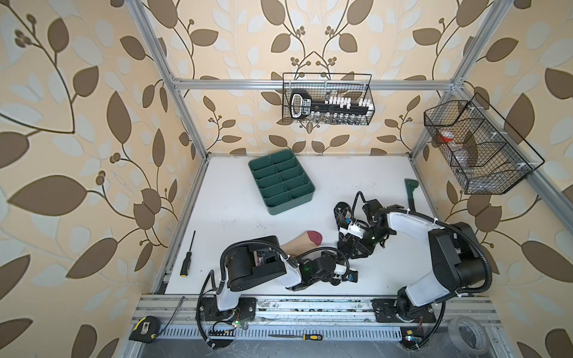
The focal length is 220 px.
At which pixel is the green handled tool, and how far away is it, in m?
(411, 184), 1.071 m
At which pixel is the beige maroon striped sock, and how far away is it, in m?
(308, 240), 0.901 m
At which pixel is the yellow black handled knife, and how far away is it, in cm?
(306, 336), 69.2 cm
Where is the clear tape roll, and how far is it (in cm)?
(468, 333), 71.1 cm
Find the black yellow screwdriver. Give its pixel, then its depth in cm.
(186, 265), 83.3 cm
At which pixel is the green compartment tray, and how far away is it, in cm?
(283, 181), 102.8 cm
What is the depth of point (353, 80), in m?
0.932
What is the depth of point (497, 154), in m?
0.708
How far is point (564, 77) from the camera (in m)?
0.564
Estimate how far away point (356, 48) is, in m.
0.838
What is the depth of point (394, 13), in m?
0.757
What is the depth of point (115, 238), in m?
0.671
